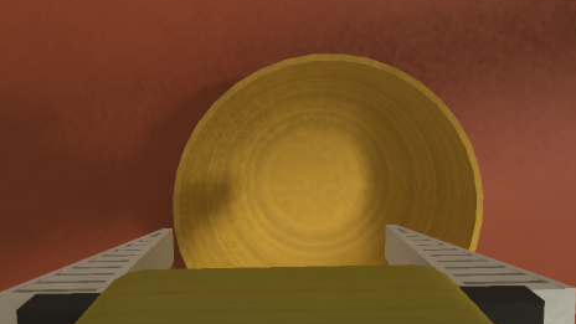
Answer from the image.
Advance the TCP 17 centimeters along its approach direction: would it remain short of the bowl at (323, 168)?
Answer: nope
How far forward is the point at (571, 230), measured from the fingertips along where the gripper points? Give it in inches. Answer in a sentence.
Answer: Counting only the direction the gripper points, the point at (571, 230) is ahead of the jaw tips by 3.9 inches.
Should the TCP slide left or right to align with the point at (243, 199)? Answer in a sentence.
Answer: The point at (243, 199) is positioned to the gripper's left.
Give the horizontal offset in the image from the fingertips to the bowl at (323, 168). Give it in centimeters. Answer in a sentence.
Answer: The TCP must translate sideways to align with the bowl at (323, 168), by 2.9 centimeters to the right.
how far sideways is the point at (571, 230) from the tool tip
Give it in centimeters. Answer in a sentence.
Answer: The arm's lateral step to align the jaws with the point at (571, 230) is 19.1 centimeters to the right.
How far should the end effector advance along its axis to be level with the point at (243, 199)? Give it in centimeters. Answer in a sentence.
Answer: Projected onto the approach axis, the distance from the fingertips to the point at (243, 199) comes to 9.1 centimeters.
